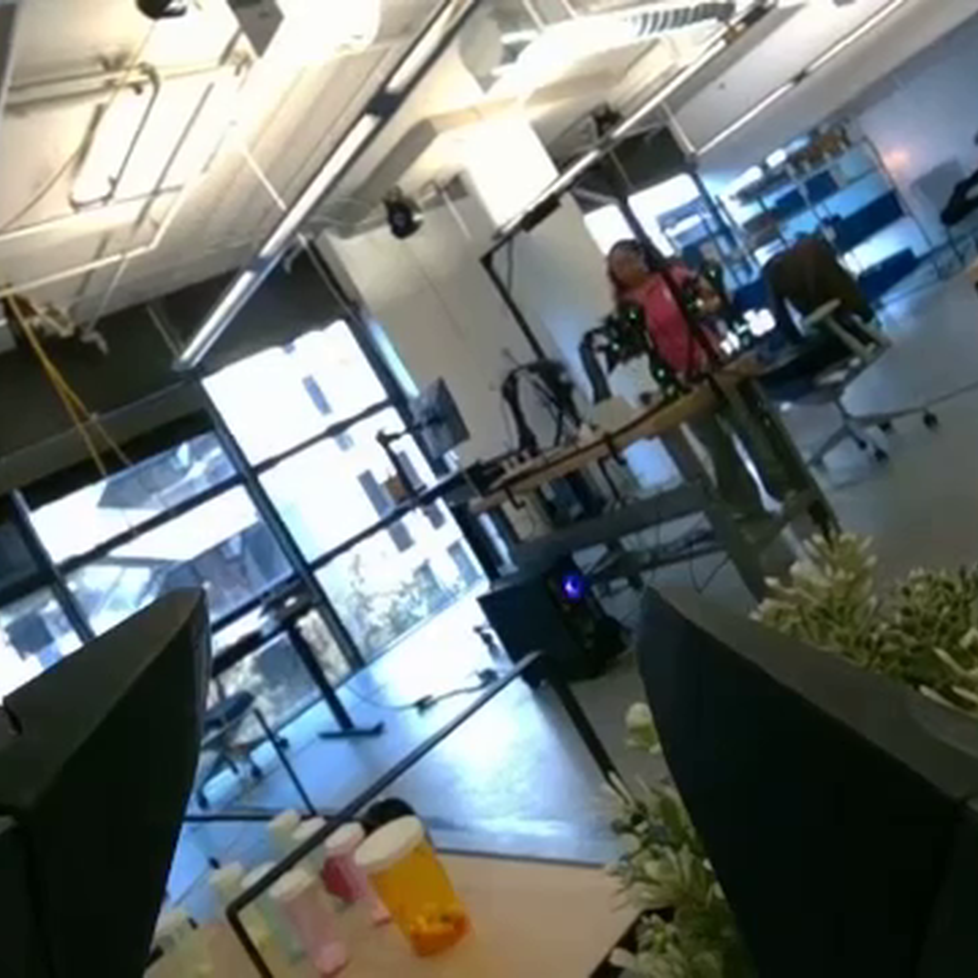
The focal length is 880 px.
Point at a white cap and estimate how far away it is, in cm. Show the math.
Position in the image: (400, 838)
Opposite edges: (359, 867), (420, 822)
Apparent span = sqrt((420 - 359)**2 + (867 - 822)**2) = 76 px
Actual span ~ 4.5 cm
Depth = focal length * actual span / apparent span = 880 * 4.5 / 76 = 52.1 cm
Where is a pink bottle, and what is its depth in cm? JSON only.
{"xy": [297, 892], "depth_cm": 56.6}
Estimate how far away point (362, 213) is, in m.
4.255
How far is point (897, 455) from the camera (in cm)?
407.1
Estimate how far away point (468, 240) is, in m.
4.319
